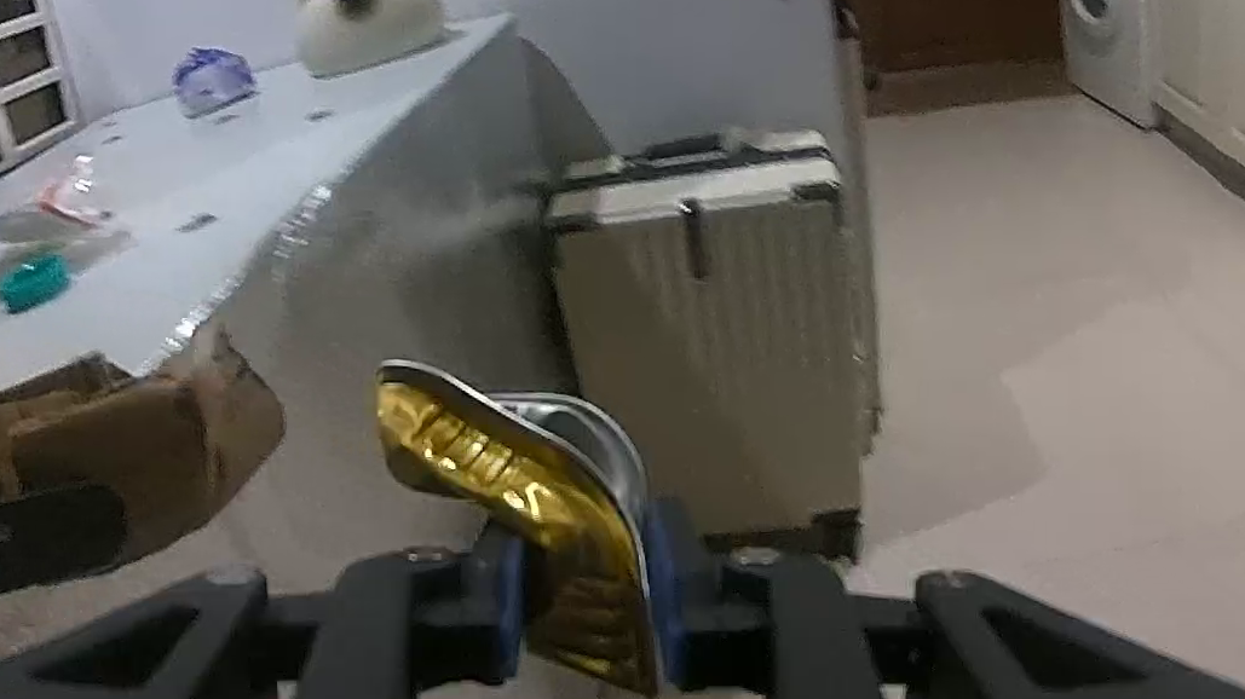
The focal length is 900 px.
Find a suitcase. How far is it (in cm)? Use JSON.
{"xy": [712, 329], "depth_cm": 105.2}
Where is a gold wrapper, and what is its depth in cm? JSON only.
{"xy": [542, 486], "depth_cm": 13.2}
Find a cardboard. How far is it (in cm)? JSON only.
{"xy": [143, 438], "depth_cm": 19.3}
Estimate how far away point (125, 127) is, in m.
1.09
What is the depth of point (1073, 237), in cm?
186.3
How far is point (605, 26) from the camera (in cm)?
113.1
